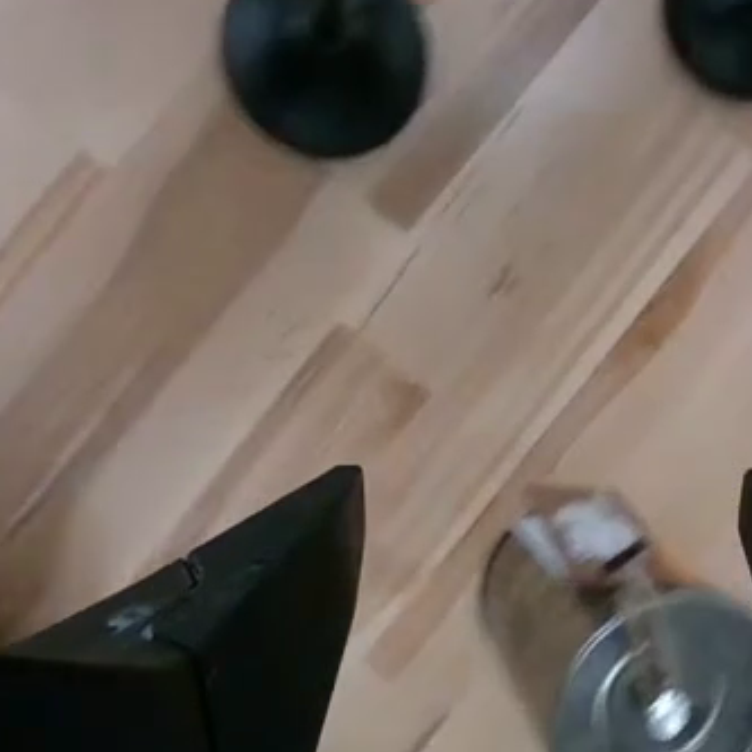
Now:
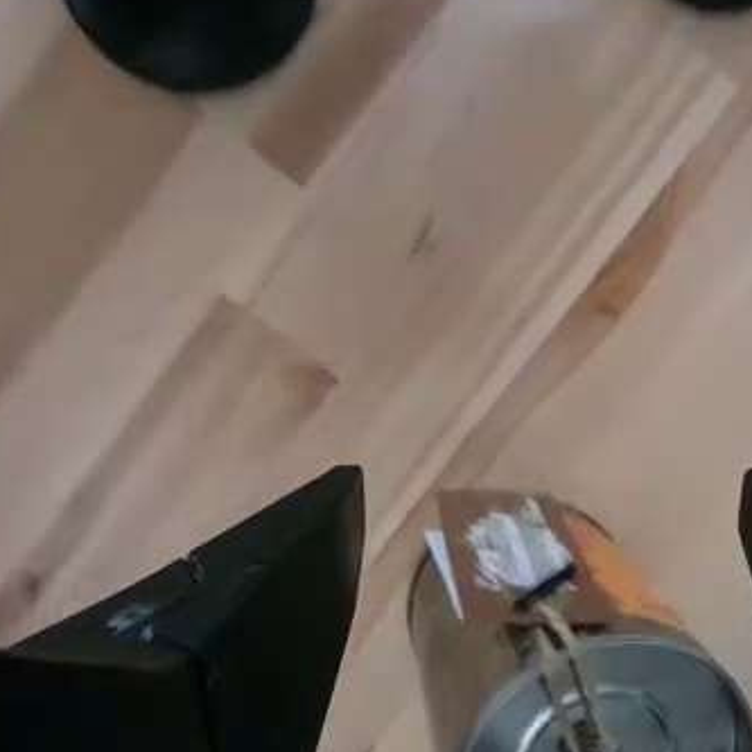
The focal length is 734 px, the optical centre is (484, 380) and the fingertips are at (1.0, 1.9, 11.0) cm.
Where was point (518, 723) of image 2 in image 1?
[600, 671]
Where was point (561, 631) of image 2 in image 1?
[645, 587]
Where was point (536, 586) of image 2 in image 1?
[612, 559]
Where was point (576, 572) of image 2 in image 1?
[645, 546]
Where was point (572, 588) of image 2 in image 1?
[646, 556]
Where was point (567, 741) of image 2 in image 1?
[637, 686]
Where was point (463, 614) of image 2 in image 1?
[568, 576]
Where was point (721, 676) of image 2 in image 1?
out of view
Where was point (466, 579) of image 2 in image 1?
[565, 550]
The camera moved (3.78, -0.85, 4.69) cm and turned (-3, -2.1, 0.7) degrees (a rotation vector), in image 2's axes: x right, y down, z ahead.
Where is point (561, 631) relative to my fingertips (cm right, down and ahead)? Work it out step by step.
Match in image 1: (645, 587)
Lens distortion: small
Without the rotation = (645, 587) rotated by (3, 2.1, -0.7) degrees = (673, 546)
Parallax in x = 673 − 561 = 112 px
Pixels from centre = 673 − 484 = 189 px
Depth = (focal length × move right − pixels from centre × move ahead) / parallax = (734 × 3.78 − 189 × 4.69) / 112 = (2774.52 − 886.41) / 112 = 1888.11 / 112 = 16.9 cm
Right of the camera = (x − centre x) × depth / focal length = (561 − 484) × 16.9 / 734 = 1.8 cm
Down from the camera = (y − centre y) × depth / focal length = (631 − 380) × 16.9 / 734 = 5.8 cm
Offset = (right, down, depth) − fingertips = (1.8, 5.8, 16.9) − (1.0, 1.9, 11.0) = (0.8, 3.9, 5.9) cm
Would the fingertips close on that exact spot? no
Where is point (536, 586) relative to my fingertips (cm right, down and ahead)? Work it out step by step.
Match in image 1: (612, 559)
Lens distortion: small
Without the rotation = (612, 559) rotated by (3, 2.1, -0.7) degrees = (640, 518)
Parallax in x = 640 − 536 = 104 px
Pixels from centre = 640 − 484 = 156 px
Depth = (focal length × move right − pixels from centre × move ahead) / parallax = (734 × 3.78 − 156 × 4.69) / 104 = (2774.52 − 731.64) / 104 = 2042.88 / 104 = 19.6 cm
Right of the camera = (x − centre x) × depth / focal length = (536 − 484) × 19.6 / 734 = 1.4 cm
Down from the camera = (y − centre y) × depth / focal length = (586 − 380) × 19.6 / 734 = 5.5 cm
Offset = (right, down, depth) − fingertips = (1.4, 5.5, 19.6) − (1.0, 1.9, 11.0) = (0.4, 3.6, 8.6) cm
Would the fingertips close on that exact spot? no
